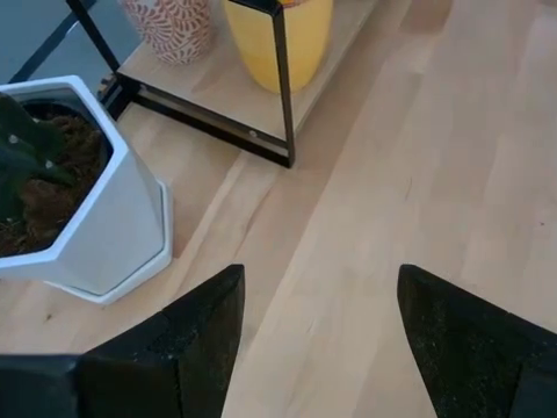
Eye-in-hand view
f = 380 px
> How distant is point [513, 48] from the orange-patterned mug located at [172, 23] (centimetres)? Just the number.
37.4
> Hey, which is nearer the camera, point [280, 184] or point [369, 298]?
point [369, 298]
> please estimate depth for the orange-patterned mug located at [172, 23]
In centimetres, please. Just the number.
33.6
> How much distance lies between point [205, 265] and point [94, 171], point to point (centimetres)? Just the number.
13.7
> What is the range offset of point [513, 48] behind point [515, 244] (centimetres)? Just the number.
9.3
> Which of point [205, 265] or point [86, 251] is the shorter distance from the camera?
point [86, 251]
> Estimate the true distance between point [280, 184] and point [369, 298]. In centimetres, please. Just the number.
13.7
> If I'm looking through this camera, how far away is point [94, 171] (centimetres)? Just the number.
23.9
